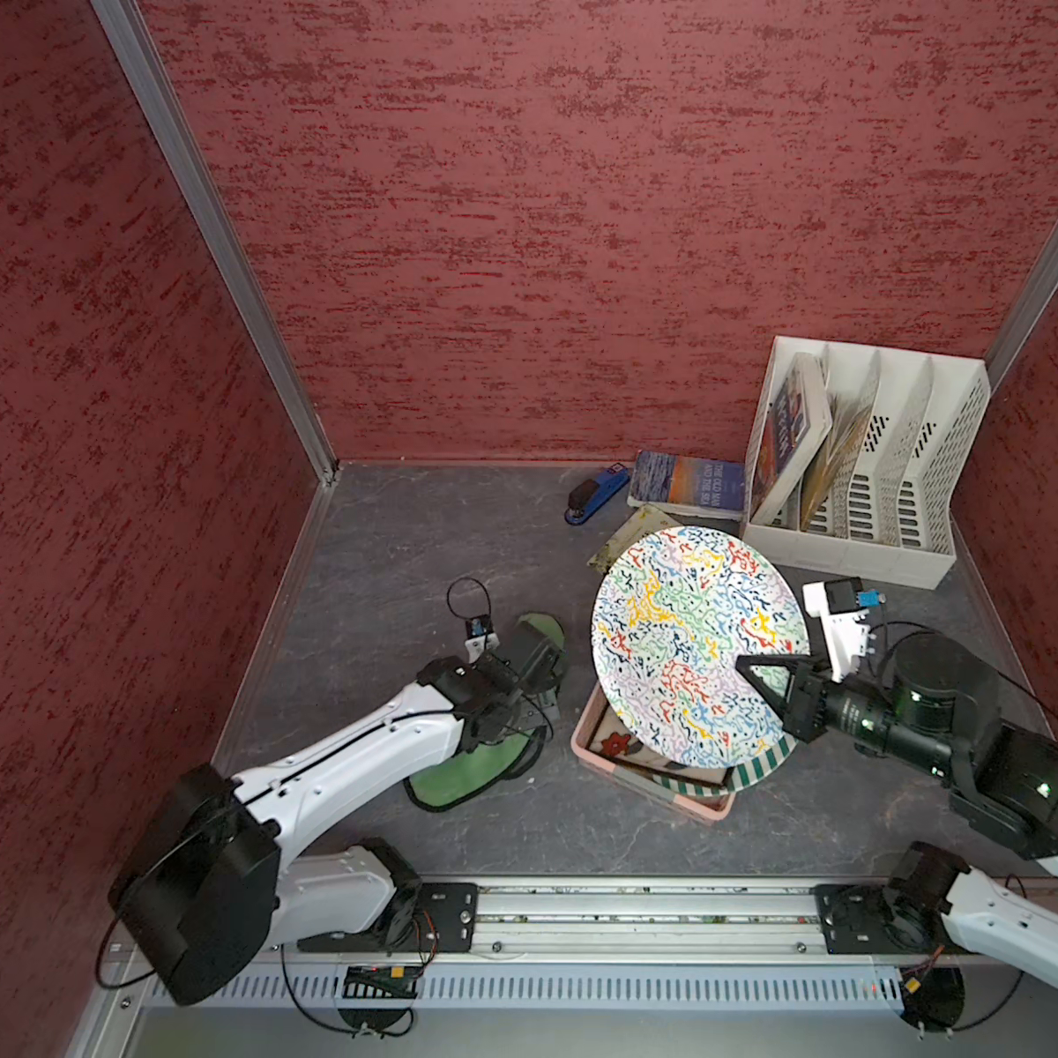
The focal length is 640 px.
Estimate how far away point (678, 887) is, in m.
0.79
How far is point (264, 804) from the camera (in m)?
0.44
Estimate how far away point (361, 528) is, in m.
1.14
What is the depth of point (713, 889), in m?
0.79
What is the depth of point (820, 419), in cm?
96.4
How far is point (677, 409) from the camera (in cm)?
117.1
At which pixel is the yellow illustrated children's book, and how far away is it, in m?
(845, 436), 0.963 m
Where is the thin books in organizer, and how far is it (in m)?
(800, 413), 0.976 m
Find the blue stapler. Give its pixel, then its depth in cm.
(593, 495), 113.6 cm
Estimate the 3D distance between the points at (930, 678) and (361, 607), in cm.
84.6
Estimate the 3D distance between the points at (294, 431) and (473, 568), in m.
0.43
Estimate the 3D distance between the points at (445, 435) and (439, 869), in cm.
74.1
